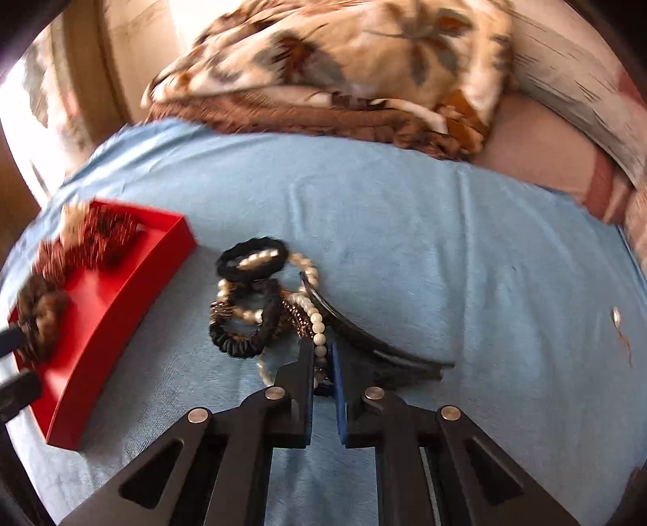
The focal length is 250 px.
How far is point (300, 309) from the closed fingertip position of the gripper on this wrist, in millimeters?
24

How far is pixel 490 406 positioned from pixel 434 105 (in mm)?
383

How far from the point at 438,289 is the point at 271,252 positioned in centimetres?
12.7

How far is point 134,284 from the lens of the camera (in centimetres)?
14.7

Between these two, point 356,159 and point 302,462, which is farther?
point 356,159

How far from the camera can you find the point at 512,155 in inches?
10.79

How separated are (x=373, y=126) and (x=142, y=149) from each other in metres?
0.462

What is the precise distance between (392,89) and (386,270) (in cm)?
28.0

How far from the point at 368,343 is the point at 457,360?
0.067 m

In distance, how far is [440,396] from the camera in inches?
4.89

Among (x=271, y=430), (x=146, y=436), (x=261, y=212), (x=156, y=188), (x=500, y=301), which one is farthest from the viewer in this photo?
(x=156, y=188)

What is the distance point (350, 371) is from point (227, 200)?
22.5cm

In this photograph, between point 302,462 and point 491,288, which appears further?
point 491,288

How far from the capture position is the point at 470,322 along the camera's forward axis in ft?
0.496

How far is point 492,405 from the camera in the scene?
0.115 metres

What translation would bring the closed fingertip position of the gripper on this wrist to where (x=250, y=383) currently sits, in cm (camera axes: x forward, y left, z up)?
(0.7, 4.3, -2.6)

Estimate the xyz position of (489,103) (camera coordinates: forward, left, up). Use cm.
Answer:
(20.6, -22.6, 23.2)

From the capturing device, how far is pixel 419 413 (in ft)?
0.223

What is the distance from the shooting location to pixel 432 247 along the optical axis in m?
0.192

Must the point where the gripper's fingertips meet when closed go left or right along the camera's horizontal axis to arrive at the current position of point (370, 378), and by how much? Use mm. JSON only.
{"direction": "right", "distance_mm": 18}

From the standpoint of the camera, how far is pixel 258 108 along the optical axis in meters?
0.343

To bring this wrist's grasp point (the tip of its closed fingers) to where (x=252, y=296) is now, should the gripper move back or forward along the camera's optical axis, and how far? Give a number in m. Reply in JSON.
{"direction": "forward", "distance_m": 0.040}

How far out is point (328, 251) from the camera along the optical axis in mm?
194

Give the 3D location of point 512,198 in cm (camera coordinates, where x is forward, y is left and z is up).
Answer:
(24.1, -25.6, 10.6)

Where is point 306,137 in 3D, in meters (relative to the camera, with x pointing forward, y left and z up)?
(0.342, 0.020, 0.221)

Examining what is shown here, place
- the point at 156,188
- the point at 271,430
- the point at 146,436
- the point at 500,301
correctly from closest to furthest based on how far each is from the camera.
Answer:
the point at 271,430 → the point at 146,436 → the point at 500,301 → the point at 156,188

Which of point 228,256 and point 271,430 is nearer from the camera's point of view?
point 271,430
